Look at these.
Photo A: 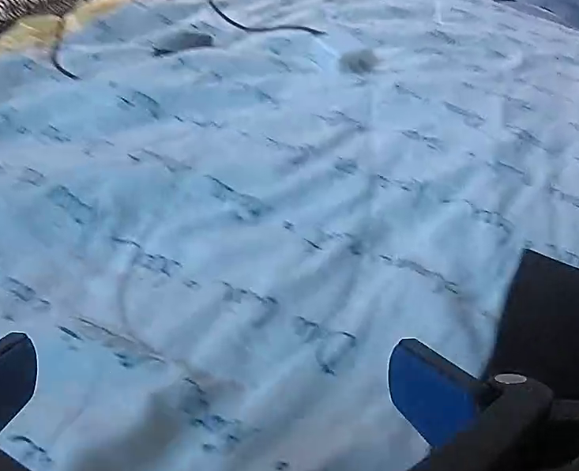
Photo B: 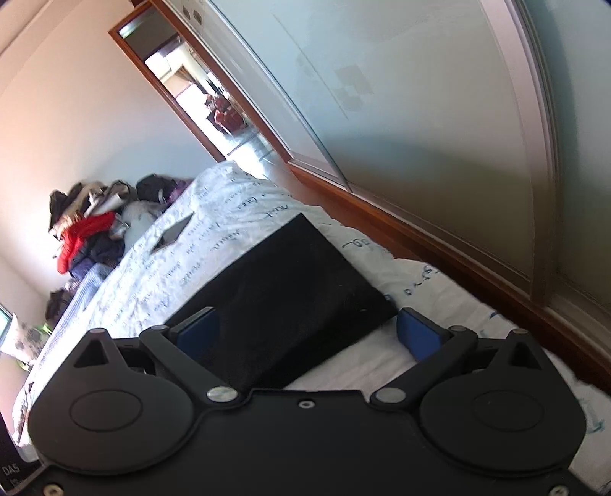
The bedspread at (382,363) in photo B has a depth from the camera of 130 mm.
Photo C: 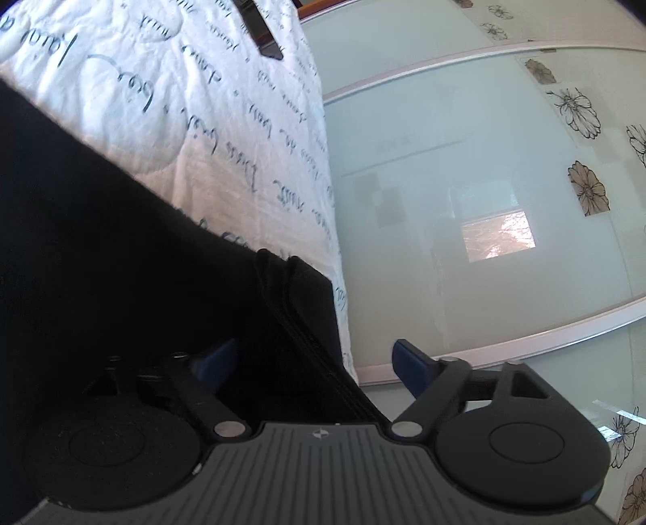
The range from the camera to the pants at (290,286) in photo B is 196 mm.
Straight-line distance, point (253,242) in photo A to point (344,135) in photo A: 137 mm.
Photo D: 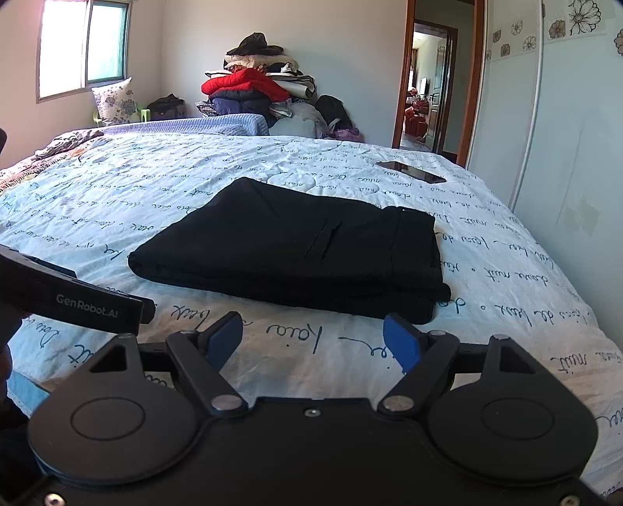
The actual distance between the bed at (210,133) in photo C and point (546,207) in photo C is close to 608 mm.
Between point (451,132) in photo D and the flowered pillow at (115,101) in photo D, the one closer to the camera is the flowered pillow at (115,101) in photo D.
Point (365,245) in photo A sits 325 mm from the camera.
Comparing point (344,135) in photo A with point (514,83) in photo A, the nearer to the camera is point (344,135) in photo A.
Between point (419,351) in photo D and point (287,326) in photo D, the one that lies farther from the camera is point (287,326) in photo D.
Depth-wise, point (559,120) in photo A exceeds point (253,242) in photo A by 162 mm.
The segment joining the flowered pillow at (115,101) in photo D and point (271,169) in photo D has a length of 2461 mm.
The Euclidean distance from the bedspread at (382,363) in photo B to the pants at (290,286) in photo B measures 87 mm.
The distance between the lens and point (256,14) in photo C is 278 mm.
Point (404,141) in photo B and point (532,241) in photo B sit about 288 mm from each other.
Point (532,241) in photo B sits 331 mm from the camera.
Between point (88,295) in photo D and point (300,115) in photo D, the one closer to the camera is point (88,295) in photo D.
